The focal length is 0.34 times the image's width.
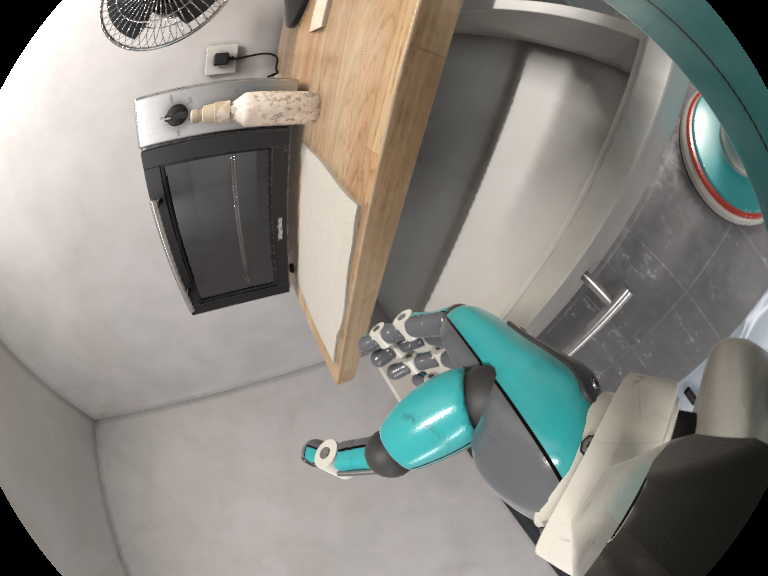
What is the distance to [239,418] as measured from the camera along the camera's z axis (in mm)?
1295

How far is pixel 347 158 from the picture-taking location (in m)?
0.238

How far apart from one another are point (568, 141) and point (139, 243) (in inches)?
41.69

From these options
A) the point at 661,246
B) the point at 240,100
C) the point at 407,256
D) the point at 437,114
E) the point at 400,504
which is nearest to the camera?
the point at 240,100

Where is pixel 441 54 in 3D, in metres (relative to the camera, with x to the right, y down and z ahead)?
(0.044, -0.180, 0.141)

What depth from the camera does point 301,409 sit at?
1454mm

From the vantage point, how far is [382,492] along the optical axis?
118.0cm

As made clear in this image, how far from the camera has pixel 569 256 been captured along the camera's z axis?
4.89 inches

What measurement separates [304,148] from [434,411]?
1.264 ft

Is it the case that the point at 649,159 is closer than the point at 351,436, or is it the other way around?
the point at 649,159

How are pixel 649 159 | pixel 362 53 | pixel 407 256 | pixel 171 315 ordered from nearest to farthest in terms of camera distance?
pixel 649 159 < pixel 362 53 < pixel 407 256 < pixel 171 315

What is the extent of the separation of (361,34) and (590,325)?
33.3cm

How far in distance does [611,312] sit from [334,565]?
165.6 centimetres

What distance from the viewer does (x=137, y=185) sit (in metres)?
0.471

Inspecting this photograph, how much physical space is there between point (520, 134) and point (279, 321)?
49.16 inches

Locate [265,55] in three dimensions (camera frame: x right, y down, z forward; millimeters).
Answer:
(-312, -611, 439)

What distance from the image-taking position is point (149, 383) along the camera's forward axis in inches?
38.26

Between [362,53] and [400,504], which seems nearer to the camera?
[362,53]

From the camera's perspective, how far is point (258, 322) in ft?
3.759

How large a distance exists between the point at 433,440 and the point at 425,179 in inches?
14.62

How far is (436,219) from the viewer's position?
365 millimetres

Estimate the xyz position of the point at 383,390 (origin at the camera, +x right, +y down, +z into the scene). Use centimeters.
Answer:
(-0.3, 69.6, 167.7)

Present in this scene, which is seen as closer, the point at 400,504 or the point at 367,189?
the point at 367,189
